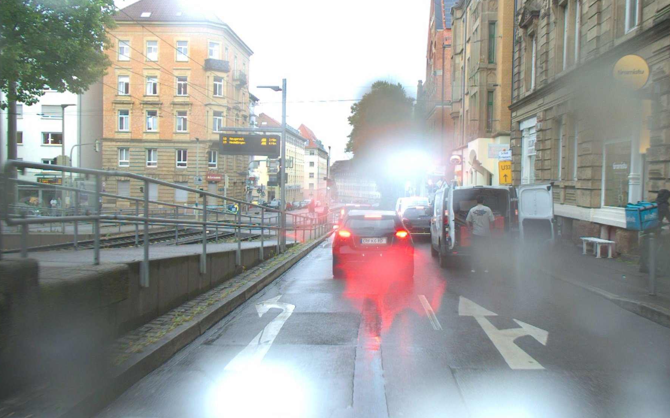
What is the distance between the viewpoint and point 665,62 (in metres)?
13.0

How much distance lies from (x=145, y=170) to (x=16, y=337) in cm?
6378

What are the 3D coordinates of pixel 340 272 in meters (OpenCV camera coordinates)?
(0.12, 1.24, 12.50)

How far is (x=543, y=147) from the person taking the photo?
22.4 m

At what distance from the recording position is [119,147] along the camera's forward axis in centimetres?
6528

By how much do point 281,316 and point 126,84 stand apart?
61853 millimetres

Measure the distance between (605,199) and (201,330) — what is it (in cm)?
1365

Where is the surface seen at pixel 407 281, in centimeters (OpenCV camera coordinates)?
(150, 143, 1256)

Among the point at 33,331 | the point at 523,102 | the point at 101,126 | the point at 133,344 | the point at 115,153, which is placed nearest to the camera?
the point at 33,331

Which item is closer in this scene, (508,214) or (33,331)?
(33,331)

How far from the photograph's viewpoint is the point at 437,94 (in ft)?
225

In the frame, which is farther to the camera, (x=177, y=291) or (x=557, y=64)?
(x=557, y=64)

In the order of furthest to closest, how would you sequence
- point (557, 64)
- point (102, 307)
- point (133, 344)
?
point (557, 64)
point (133, 344)
point (102, 307)

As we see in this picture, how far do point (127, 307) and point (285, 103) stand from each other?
1122 cm

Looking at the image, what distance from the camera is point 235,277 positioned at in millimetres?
11243

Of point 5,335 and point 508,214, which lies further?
point 508,214

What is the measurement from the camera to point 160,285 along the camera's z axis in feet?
24.0

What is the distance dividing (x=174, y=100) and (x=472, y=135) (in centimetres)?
3970

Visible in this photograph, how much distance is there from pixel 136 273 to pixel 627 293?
7532mm

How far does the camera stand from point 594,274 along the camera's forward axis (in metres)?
12.3

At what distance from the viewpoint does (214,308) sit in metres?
8.36

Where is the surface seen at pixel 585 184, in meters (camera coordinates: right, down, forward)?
(7.40, -0.69, 17.85)

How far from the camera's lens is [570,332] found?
7472 mm
